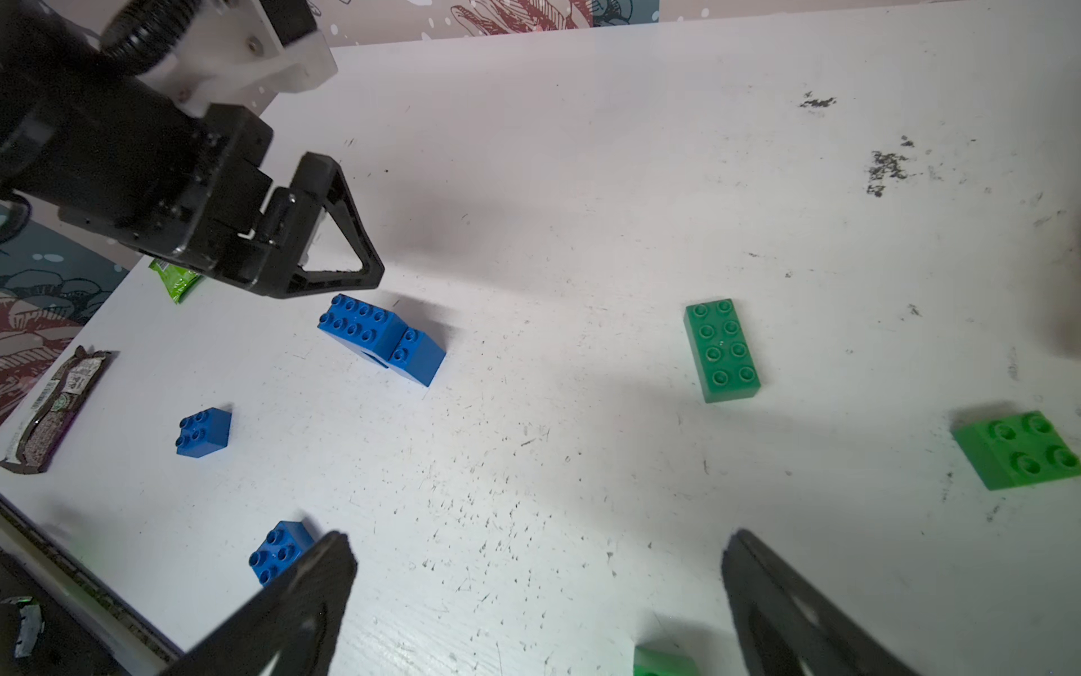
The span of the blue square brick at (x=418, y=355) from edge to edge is 4 centimeters.
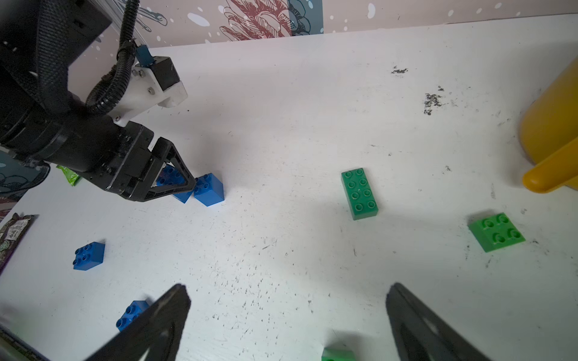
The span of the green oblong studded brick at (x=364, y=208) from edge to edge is 3 centimeters.
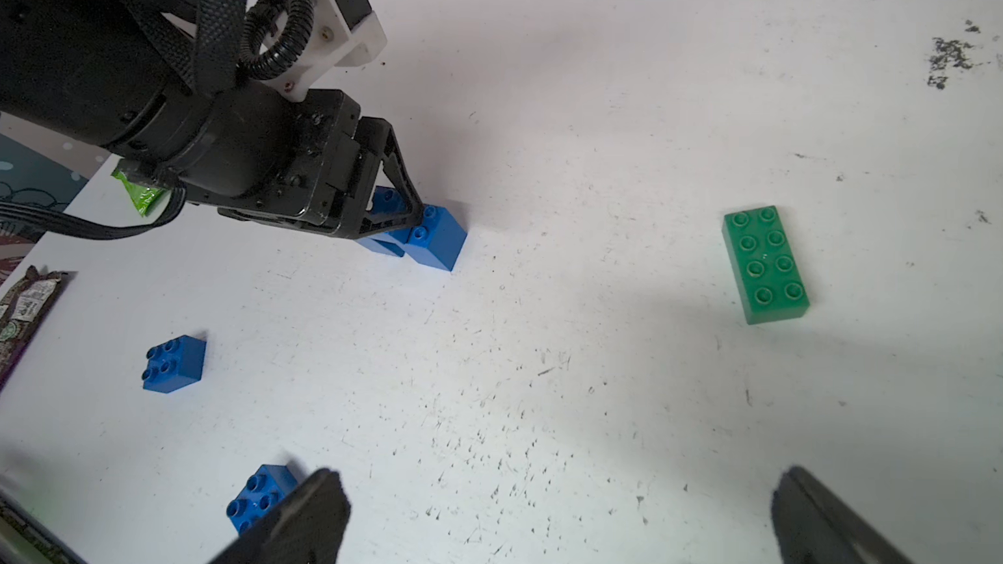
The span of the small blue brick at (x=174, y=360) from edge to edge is 4 centimeters.
